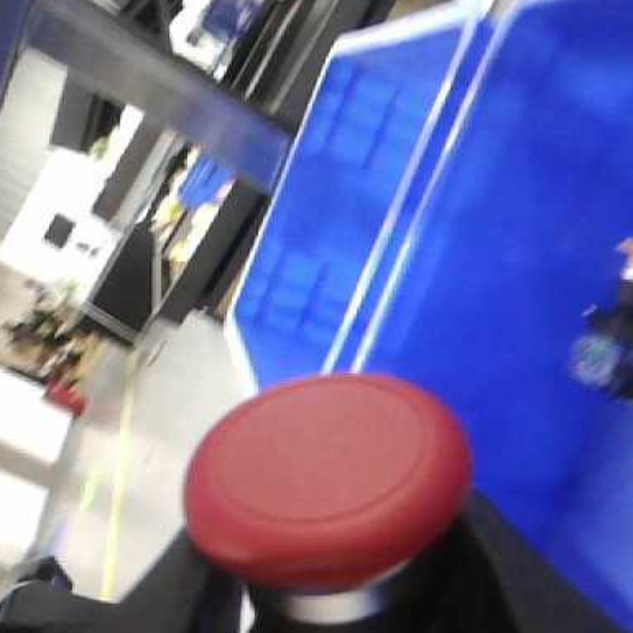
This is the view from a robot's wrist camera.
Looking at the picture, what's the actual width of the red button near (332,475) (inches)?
The red button near (332,475) is roughly 1.3 in across.

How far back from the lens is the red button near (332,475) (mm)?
The estimated depth of the red button near (332,475) from the camera is 92 mm.

